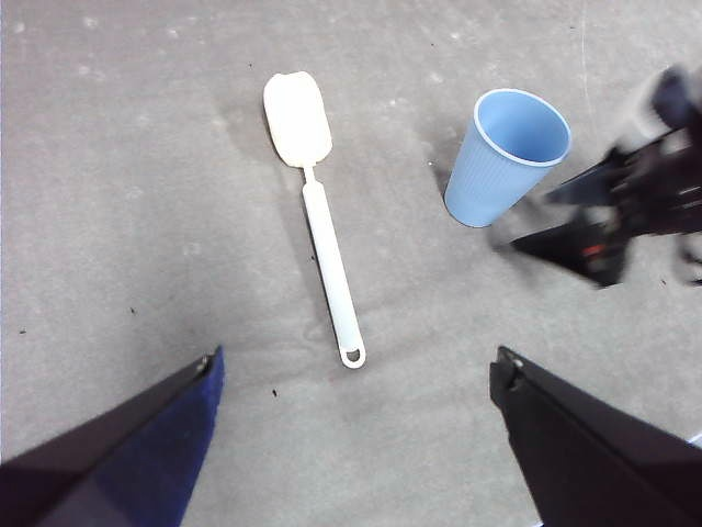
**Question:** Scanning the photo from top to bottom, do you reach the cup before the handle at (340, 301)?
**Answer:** yes

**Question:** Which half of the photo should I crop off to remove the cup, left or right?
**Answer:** right

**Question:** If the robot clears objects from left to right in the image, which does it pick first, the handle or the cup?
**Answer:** the handle

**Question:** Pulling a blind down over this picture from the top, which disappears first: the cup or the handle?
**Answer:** the cup

